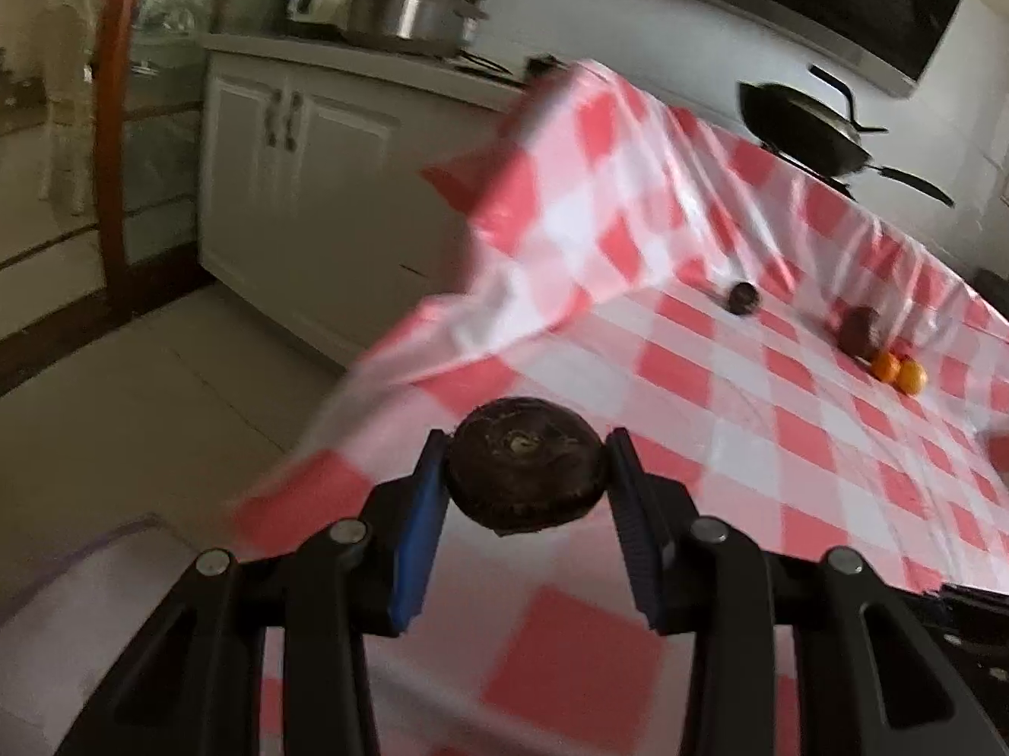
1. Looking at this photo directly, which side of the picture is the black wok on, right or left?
right
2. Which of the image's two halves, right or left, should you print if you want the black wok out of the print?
left
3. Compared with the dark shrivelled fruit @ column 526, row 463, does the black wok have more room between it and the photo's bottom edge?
yes
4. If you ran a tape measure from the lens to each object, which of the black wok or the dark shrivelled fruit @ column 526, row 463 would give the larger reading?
the black wok
